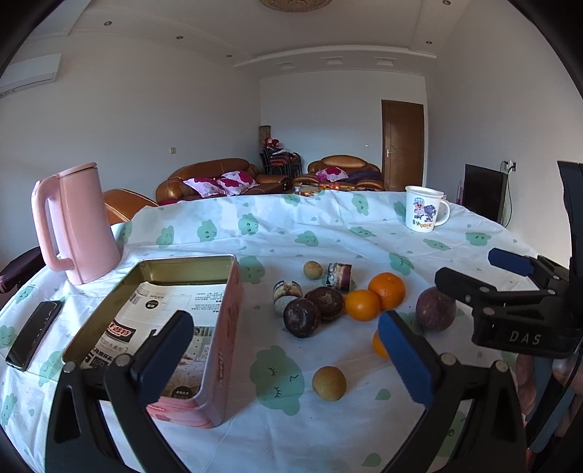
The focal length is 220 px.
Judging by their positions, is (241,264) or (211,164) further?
(211,164)

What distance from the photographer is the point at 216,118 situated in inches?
123.50

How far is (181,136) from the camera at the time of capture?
8.521 feet

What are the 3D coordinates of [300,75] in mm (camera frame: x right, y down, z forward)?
(328, -3696, 3665)

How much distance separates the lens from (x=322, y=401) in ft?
0.465

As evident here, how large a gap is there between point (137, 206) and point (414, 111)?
472.2 centimetres

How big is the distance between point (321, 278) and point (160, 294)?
8.90 inches

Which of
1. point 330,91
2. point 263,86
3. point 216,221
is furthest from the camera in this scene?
point 263,86

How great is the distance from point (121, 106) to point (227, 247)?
2.660m

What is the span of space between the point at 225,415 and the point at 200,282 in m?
0.199

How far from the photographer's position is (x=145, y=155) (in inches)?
84.41

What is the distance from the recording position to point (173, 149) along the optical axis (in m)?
2.536

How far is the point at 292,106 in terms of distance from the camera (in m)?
4.031

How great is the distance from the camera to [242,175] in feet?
10.478

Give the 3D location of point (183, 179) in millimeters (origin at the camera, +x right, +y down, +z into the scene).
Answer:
(-1278, -870, 2487)

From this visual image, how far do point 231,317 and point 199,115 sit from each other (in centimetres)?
357.0

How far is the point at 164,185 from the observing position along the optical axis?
7.756 ft

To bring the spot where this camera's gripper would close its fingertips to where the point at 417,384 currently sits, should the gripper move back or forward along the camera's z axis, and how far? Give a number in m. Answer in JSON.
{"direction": "back", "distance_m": 0.069}

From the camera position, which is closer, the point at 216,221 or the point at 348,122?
the point at 216,221

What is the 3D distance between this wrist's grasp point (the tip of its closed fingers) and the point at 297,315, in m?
0.079

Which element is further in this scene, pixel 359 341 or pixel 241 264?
pixel 241 264

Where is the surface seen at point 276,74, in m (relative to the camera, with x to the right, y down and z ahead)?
(-0.185, -3.779, 3.717)

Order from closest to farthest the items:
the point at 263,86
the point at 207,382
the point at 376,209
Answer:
the point at 207,382, the point at 376,209, the point at 263,86

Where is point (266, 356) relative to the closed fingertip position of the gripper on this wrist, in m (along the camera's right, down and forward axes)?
(-0.017, 0.063, 0.055)

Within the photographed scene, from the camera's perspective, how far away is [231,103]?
3388 millimetres

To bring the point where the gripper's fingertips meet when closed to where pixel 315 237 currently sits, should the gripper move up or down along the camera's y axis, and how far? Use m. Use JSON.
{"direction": "up", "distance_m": 0.058}

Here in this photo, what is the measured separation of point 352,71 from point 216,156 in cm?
323.8
